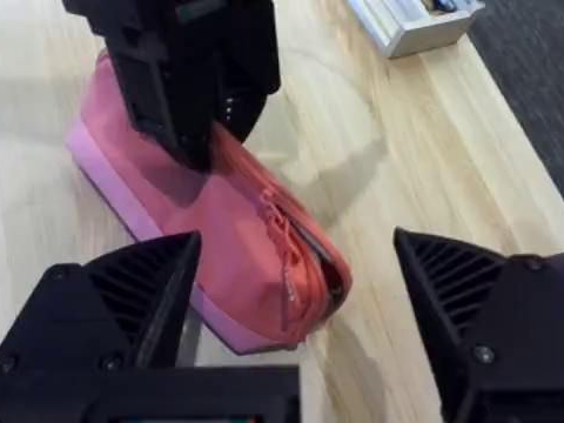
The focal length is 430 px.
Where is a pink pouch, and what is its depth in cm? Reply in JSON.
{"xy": [273, 274], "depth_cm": 25.1}
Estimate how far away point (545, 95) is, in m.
1.962
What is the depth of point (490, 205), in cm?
41.9
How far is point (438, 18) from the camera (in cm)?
44.9
